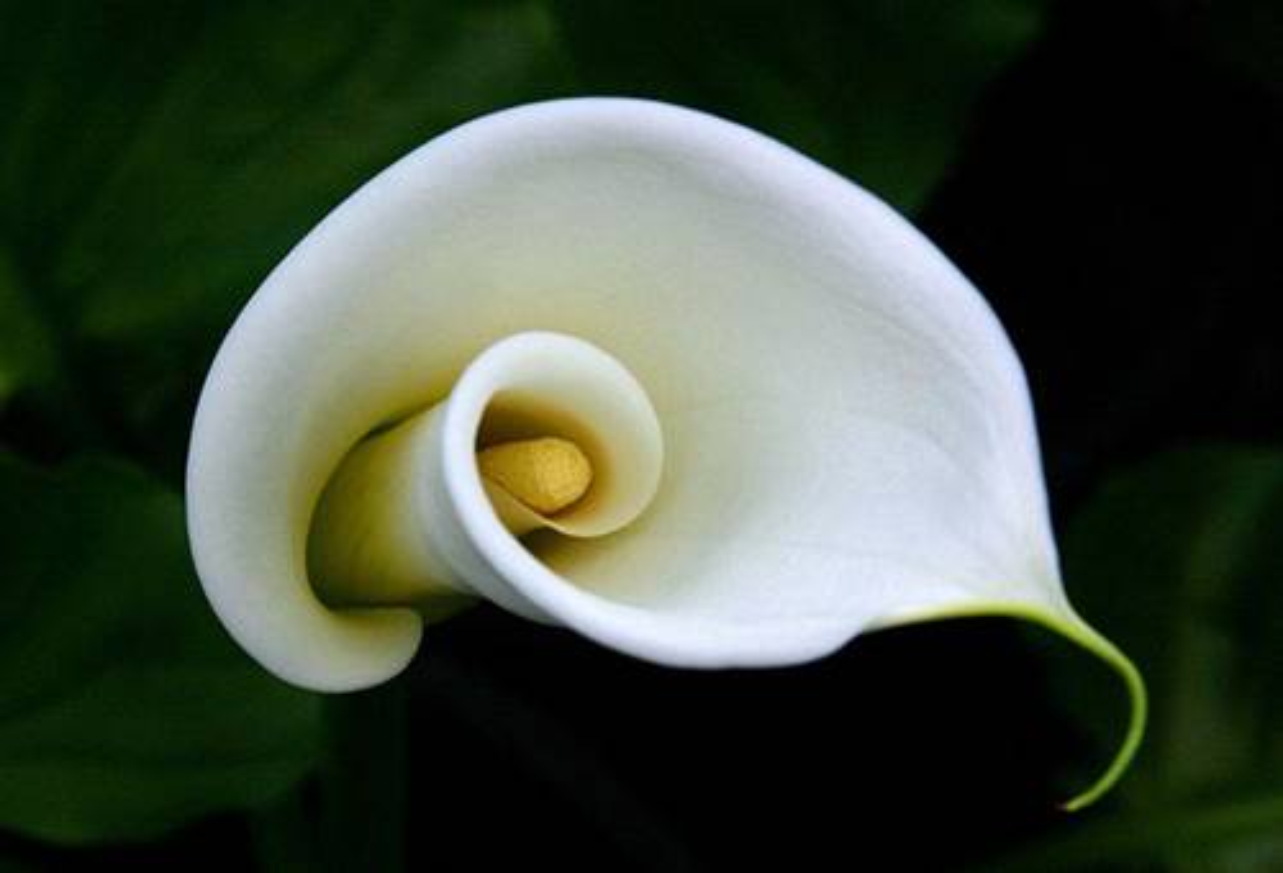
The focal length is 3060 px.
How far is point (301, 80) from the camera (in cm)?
52.1
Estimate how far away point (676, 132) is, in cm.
39.7
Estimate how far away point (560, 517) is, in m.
0.45
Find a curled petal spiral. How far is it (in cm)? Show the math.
Pixel: (619, 414)
Edges: (203, 399), (1027, 422)
Span in the image = sqrt((1027 - 203)^2 + (422 - 399)^2) = 824 px
Actual span: about 11.0 cm
Distance = focal length * actual span / span in the image = 3060 * 11.0 / 824 = 40.8 cm
